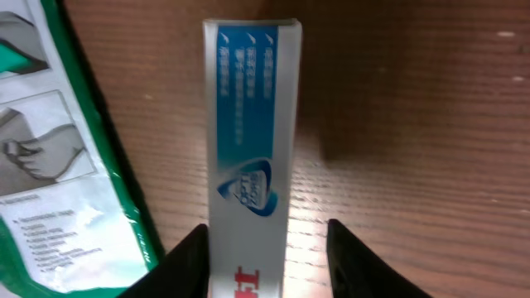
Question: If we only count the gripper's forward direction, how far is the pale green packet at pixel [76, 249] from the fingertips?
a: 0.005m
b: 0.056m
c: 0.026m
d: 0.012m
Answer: c

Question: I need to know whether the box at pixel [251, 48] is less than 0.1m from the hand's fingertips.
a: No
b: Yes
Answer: b

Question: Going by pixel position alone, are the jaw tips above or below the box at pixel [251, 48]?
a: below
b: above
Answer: a

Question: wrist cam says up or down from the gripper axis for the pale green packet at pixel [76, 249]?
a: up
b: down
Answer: b

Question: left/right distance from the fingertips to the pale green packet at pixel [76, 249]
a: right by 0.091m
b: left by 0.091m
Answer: b

